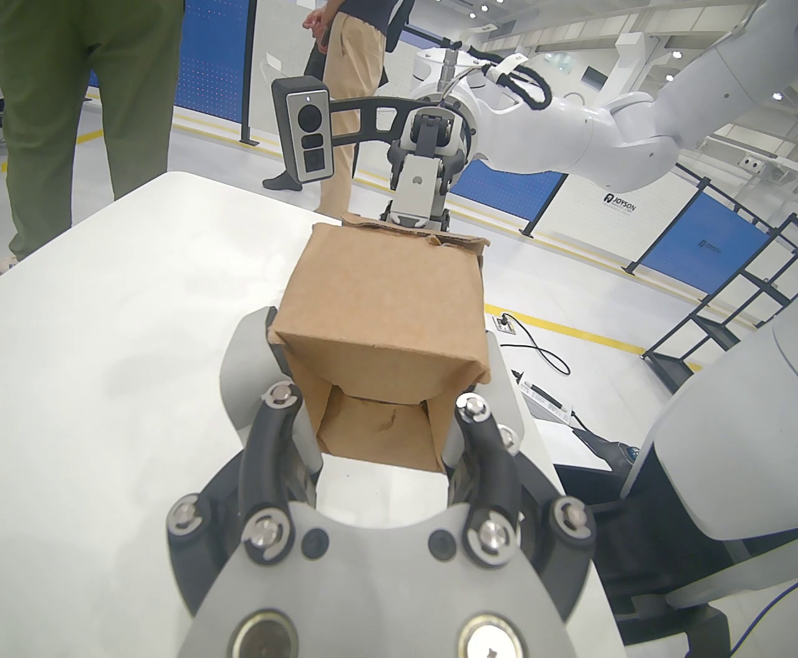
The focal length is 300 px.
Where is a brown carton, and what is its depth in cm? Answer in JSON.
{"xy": [378, 325], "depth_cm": 10.5}
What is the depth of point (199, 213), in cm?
44.6
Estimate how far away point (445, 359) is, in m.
0.102
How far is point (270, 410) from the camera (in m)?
0.085
